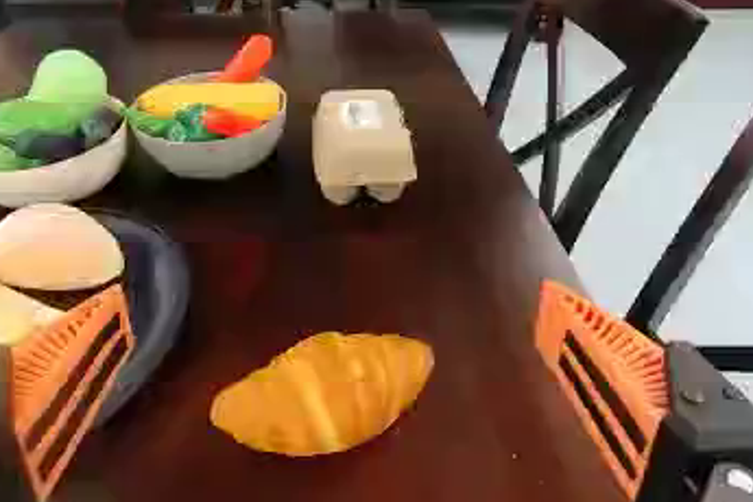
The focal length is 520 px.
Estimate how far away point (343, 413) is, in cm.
29.4
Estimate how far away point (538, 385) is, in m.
0.344
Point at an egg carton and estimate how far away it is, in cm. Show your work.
Location: (361, 147)
Endpoints: (313, 147), (413, 147)
Size in the image = 413 - 313 = 100 px
True size: about 9.3 cm
Depth = focal length * true size / size in the image = 520 * 9.3 / 100 = 48.4 cm
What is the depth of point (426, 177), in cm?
54.3
